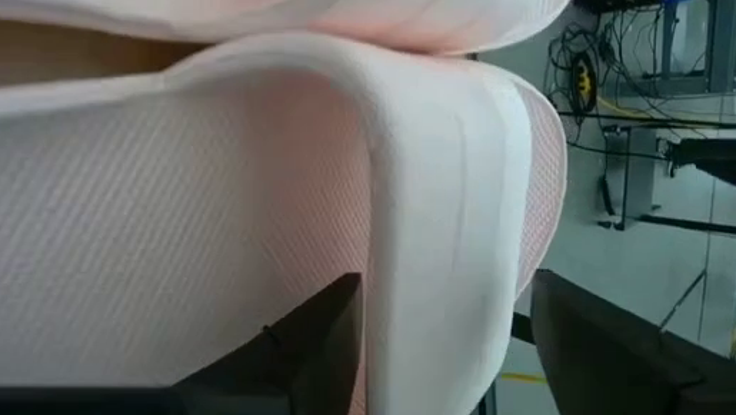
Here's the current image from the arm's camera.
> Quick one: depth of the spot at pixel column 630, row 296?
~279.1 centimeters
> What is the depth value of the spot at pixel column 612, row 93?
~231.3 centimeters
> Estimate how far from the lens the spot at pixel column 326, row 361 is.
~7.3 centimeters
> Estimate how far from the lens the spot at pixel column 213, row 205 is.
~11.2 centimeters
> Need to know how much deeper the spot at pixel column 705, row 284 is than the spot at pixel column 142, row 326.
~340.7 centimeters
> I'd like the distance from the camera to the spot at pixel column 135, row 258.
~10.2 centimeters
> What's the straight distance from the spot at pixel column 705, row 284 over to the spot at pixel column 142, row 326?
~443.0 centimeters
